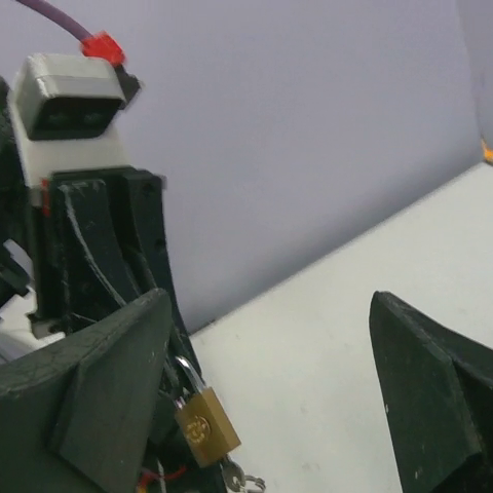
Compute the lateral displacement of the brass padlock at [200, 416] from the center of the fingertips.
Best guess: 3.6 centimeters left.
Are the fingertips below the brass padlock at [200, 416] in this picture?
No.
